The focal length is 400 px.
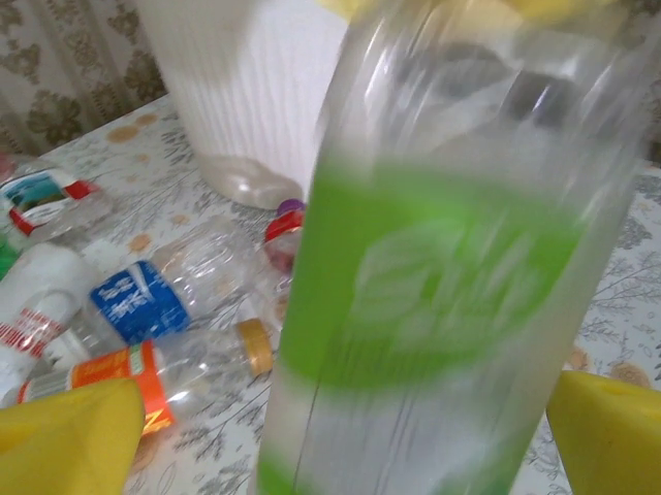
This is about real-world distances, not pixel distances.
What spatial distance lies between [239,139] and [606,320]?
352 millimetres

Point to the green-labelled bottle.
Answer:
[444,278]

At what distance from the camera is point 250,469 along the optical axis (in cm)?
26.3

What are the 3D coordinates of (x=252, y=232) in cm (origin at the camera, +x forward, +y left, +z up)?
(40.6, 8.2, 1.6)

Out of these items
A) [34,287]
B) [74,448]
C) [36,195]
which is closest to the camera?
[74,448]

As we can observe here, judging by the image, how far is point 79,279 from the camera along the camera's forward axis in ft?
1.04

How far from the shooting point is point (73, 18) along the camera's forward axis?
19.06 inches

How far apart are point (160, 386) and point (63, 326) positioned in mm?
120

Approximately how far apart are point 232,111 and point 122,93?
1.114ft

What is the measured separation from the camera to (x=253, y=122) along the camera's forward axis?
341 mm

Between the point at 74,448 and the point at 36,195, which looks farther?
the point at 36,195

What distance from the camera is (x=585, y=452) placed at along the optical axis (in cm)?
8.0

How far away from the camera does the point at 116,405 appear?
8.5 cm

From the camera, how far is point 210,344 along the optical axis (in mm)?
283

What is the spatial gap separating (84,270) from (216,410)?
0.16 meters

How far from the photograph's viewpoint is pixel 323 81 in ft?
1.05

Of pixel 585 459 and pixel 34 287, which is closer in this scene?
pixel 585 459

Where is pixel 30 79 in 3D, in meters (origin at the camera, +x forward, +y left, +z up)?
(0.474, 0.361, 0.201)
